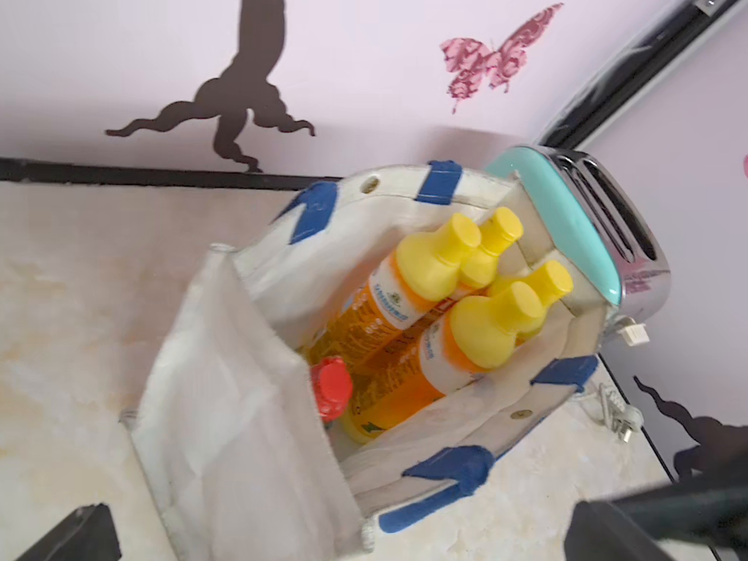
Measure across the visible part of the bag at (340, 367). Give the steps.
Real size ≈ 37.4 cm
Opposite edges: (145, 476), (555, 247)
Apparent size = sqrt((555 - 145)^2 + (476 - 247)^2) = 470 px
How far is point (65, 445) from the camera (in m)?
0.372
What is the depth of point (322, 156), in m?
0.703
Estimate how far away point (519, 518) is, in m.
0.546
